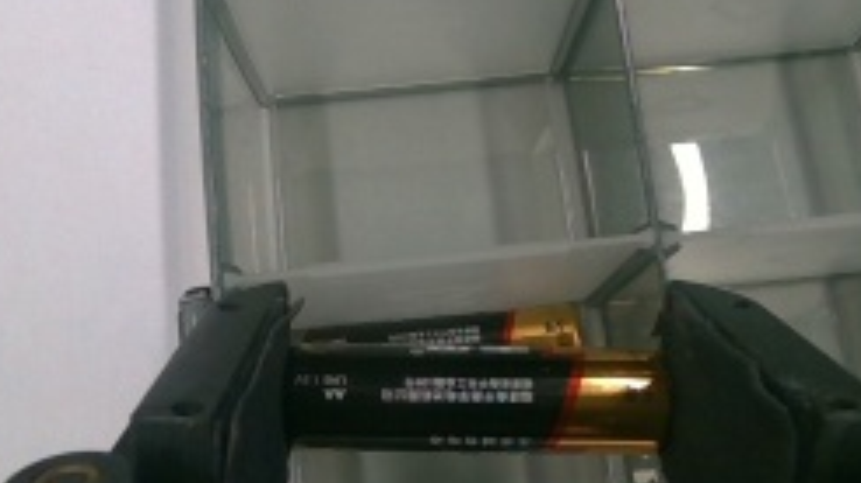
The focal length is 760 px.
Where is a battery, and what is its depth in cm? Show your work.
Position in the image: (376, 397)
Edge pixels: (285, 395), (666, 402)
Size in pixels = √((666 - 285)² + (402 - 395)²) = 381 px
Physical size ≈ 4.2 cm
Depth = focal length × physical size / size in pixels = 760 × 4.2 / 381 = 8.4 cm
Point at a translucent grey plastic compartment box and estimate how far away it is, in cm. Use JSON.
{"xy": [586, 85], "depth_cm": 14.7}
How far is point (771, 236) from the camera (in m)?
0.113
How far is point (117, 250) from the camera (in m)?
0.154
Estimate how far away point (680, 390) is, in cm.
8.4
